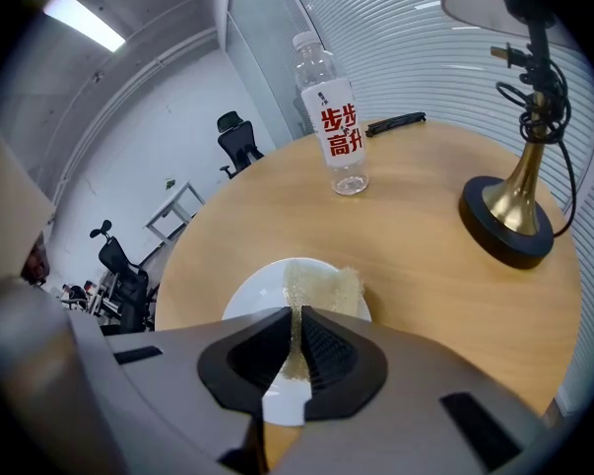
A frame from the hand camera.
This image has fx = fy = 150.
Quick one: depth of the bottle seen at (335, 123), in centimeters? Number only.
15

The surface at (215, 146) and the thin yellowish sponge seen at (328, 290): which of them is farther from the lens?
surface at (215, 146)

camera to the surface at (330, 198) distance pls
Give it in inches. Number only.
9

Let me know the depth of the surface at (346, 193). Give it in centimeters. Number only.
22

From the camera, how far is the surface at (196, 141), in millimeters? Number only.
2061

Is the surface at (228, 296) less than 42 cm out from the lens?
yes

